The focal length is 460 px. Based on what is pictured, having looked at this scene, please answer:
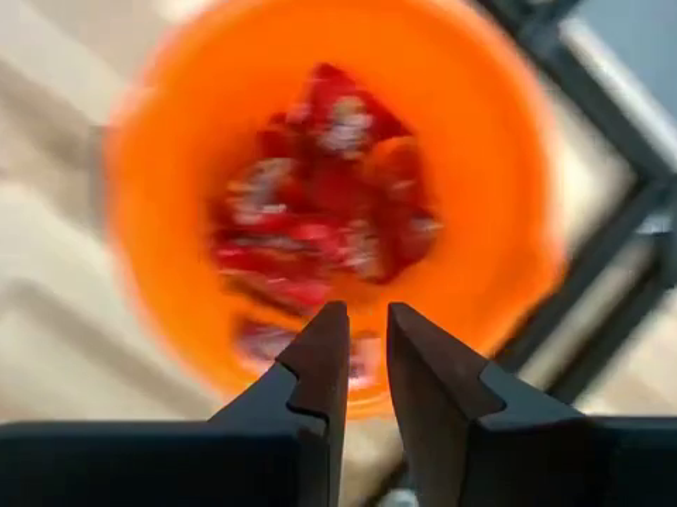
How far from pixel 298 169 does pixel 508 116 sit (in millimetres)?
115

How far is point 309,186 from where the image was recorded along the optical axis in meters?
0.253

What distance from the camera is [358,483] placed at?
338 mm

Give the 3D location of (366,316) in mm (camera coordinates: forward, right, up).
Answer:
(239, 14, -32)

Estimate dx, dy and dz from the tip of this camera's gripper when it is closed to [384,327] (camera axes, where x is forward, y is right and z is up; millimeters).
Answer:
(120, 13, -19)

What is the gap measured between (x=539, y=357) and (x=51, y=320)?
336 mm

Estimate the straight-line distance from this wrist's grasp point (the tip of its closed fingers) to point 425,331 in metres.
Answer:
0.021

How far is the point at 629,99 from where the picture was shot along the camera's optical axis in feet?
1.026

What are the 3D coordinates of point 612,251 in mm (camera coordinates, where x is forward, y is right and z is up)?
(324, 193, 2)

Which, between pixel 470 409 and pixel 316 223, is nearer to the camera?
pixel 470 409

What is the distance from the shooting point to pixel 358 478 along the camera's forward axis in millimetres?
337

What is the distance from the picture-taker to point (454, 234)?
0.736 ft

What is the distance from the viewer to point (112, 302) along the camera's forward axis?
28.7cm

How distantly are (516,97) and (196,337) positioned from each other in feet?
0.497

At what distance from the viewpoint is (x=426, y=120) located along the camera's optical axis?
8.67 inches

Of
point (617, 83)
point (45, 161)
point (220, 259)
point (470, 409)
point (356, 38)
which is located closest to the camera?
point (470, 409)

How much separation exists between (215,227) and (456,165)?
0.417ft

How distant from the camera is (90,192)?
0.274m

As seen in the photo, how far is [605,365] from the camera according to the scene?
34.5cm

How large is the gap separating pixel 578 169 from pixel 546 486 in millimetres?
328

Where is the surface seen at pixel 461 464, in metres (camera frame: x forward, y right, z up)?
(0.066, 0.018, -0.030)

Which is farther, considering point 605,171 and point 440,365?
point 605,171

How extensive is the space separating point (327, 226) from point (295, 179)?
0.032 m

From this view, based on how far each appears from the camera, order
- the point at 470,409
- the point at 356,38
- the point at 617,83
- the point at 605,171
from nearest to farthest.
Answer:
the point at 470,409
the point at 356,38
the point at 617,83
the point at 605,171

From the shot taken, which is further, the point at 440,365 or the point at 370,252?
the point at 370,252

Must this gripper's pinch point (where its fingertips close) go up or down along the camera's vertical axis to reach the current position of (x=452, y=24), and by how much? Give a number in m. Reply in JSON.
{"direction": "up", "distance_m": 0.101}

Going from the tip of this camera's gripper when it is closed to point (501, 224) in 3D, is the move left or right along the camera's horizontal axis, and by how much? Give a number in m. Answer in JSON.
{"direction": "right", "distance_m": 0.061}
